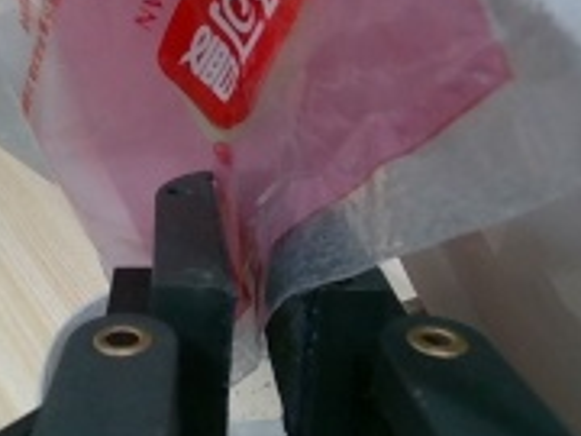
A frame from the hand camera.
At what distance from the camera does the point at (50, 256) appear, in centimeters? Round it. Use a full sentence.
The point at (50, 256) appears at a camera distance of 31 cm.
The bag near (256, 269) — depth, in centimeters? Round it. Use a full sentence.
Measured from the camera, the bag near (256, 269) is 9 cm away.
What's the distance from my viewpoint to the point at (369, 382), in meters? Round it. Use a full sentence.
The point at (369, 382) sits 0.08 m from the camera.
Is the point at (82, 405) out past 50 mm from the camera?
yes
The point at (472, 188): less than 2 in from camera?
no
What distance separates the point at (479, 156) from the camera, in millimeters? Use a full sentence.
In camera coordinates, the point at (479, 156) has a depth of 75 mm.
